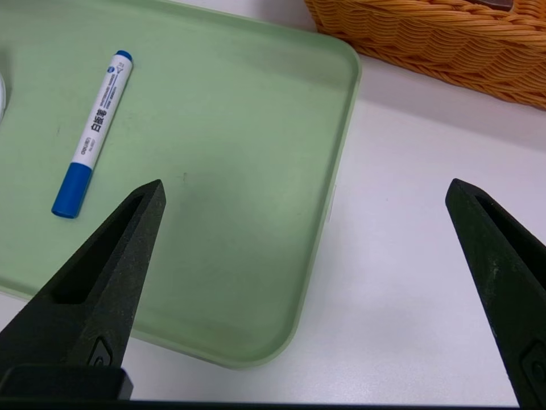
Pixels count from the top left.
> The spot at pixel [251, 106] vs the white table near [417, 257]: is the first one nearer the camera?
No
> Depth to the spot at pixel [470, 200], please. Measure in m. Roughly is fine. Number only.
0.10
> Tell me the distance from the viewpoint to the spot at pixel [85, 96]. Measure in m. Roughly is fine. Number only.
0.31
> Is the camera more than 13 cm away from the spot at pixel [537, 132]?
Yes
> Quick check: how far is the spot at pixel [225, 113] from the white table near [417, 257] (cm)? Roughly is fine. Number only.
18
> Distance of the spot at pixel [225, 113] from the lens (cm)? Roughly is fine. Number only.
30
